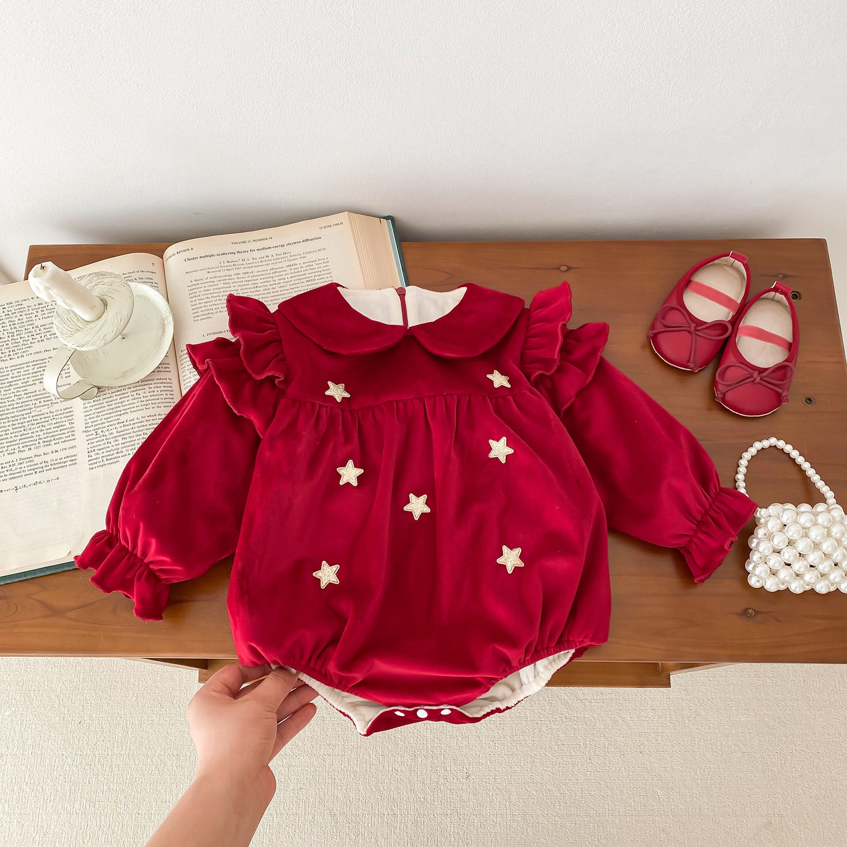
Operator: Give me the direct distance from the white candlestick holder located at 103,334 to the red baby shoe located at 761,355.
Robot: 58.1 centimetres or so.
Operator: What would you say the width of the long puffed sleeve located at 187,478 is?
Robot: That'd be about 10.0 centimetres.
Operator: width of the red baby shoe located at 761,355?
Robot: It's about 6.3 centimetres across.
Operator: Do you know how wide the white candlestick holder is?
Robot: About 12.2 centimetres, judging by the image.
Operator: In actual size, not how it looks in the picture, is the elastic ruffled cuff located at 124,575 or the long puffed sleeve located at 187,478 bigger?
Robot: In real life, the long puffed sleeve.
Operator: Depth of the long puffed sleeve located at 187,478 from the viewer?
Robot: Somewhere near 60.7 centimetres.
